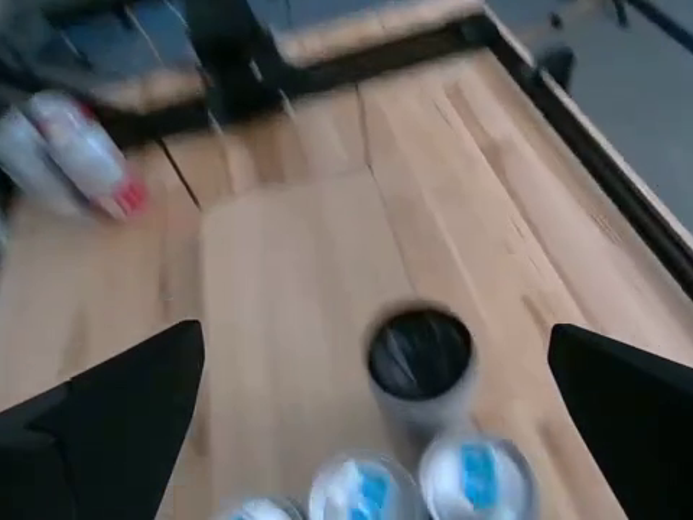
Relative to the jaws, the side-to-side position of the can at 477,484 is 5.0 centimeters to the right.
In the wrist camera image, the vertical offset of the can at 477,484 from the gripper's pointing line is 11.5 centimeters down.
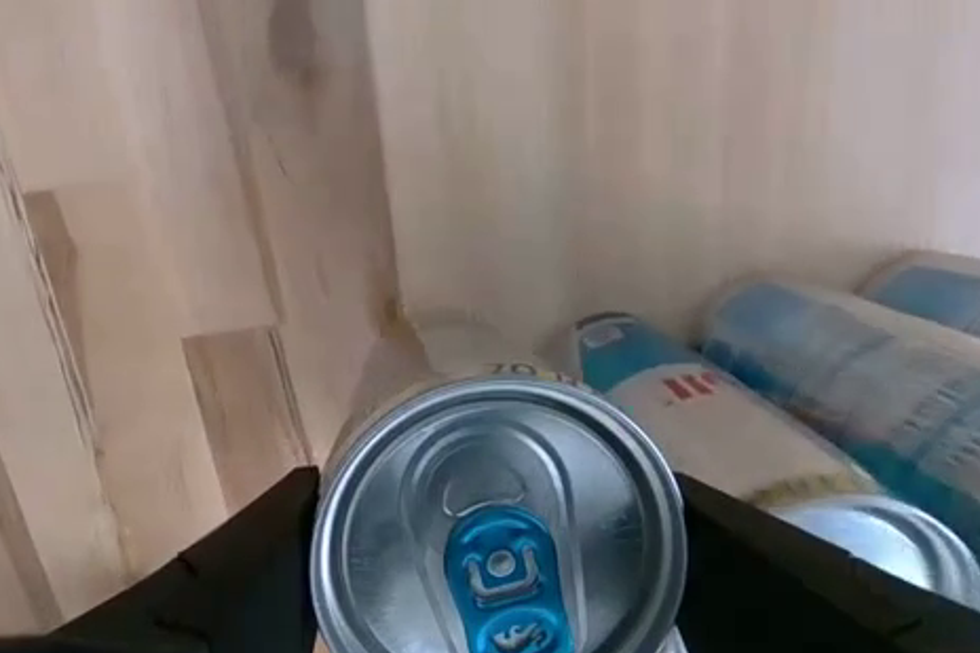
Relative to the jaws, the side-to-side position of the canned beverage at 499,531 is 0.3 centimeters to the left.
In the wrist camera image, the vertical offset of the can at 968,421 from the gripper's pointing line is 0.4 centimeters up.
